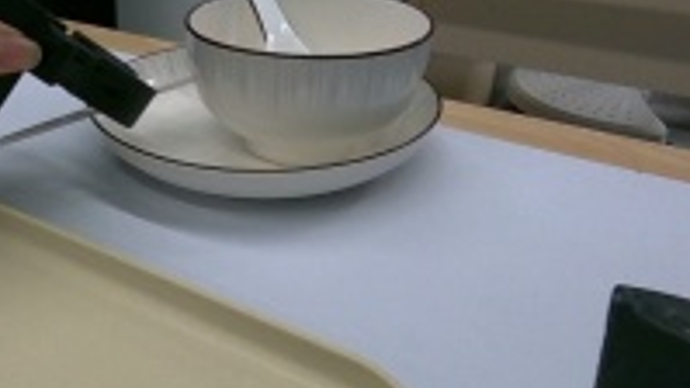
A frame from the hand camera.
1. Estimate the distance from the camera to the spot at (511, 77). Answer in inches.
77.5 inches
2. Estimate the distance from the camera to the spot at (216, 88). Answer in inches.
13.4 inches
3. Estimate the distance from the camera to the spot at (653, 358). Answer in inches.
3.7 inches
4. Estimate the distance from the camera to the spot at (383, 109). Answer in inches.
13.7 inches
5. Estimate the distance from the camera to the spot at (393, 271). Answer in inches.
12.3 inches
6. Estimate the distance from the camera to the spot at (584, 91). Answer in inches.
75.6 inches
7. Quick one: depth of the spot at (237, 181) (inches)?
12.6 inches
